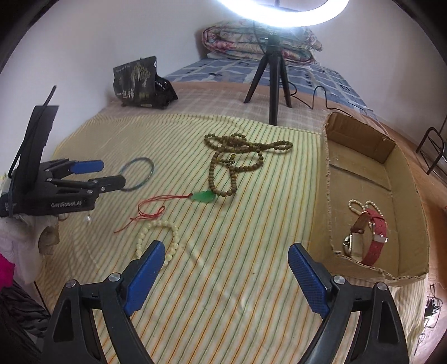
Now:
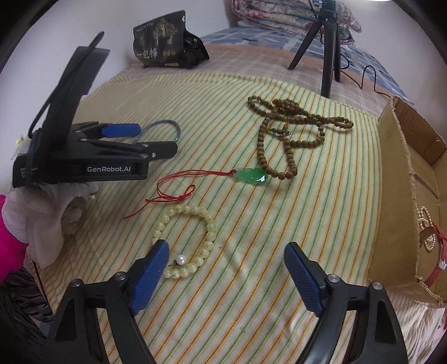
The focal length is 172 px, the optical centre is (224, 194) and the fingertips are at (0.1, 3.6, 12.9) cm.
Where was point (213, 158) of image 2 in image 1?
[177, 186]
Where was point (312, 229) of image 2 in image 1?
[250, 229]
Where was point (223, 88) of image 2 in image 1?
[187, 128]
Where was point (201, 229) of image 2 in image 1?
[170, 235]
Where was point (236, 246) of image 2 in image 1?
[194, 245]
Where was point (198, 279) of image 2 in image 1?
[169, 270]
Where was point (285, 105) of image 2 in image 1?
[232, 139]
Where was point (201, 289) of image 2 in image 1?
[172, 278]
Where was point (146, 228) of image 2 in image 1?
[132, 238]
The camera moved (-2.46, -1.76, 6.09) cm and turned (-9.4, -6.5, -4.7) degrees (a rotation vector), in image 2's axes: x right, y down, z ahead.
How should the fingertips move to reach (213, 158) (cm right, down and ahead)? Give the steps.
Match in image 1: (177, 186)
Lens distortion: too large to triangulate
Estimated depth ~ 17.0 cm
Right of the camera = (x - centre x) * depth / focal length = (213 - 224) * 17.0 / 172 = -1.1 cm
Down from the camera = (y - centre y) * depth / focal length = (158 - 194) * 17.0 / 172 = -3.6 cm
Offset = (right, down, depth) - fingertips = (-1.1, -3.6, 17.0) - (0.1, 3.6, 12.9) = (-1.2, -7.2, 4.1) cm
Between the fingers? no
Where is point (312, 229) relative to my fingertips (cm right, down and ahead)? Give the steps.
Match in image 1: (250, 229)
Lens distortion: too large to triangulate
Estimated depth ~ 12.8 cm
Right of the camera ~ 7.3 cm
Down from the camera ~ 2.9 cm
Offset = (right, down, depth) - fingertips = (7.3, 2.9, 12.8) - (0.1, 3.6, 12.9) = (7.2, -0.7, -0.1) cm
Between the fingers? no
